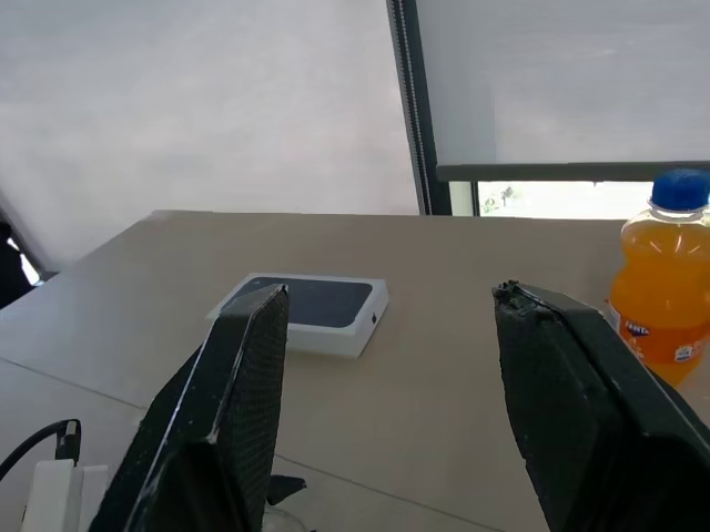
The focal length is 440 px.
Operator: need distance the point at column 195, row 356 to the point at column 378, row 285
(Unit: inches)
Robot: approx 15.0 in
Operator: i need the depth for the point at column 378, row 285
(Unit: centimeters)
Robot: Close to 44.9 cm.
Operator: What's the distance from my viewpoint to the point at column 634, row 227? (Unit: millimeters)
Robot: Roughly 276 mm from the viewpoint.
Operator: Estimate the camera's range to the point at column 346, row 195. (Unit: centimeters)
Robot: I'd say 88.1 cm.
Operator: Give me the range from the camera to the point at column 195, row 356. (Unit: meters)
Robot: Close to 0.072 m.
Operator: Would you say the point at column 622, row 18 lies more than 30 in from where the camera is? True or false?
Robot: false
